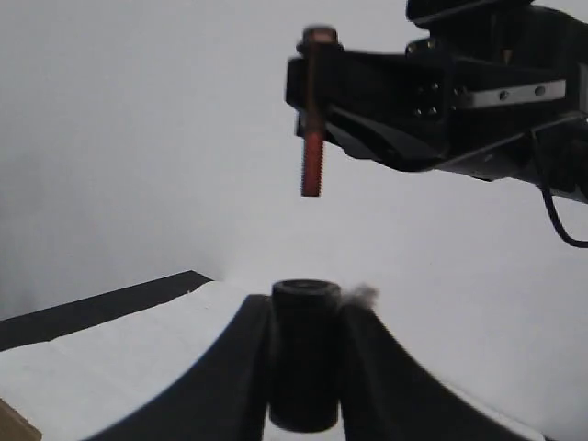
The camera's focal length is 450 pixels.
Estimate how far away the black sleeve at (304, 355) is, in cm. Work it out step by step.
True size ≈ 1.5 cm
Opposite edges: (273, 355), (336, 356)
Size in the image = sqrt((336 - 273)^2 + (356 - 355)^2) = 63 px
Depth = focal length * true size / size in the image = 450 * 1.5 / 63 = 10.7 cm
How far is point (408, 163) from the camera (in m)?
0.254
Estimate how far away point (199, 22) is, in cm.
82.2
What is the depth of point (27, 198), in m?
1.089
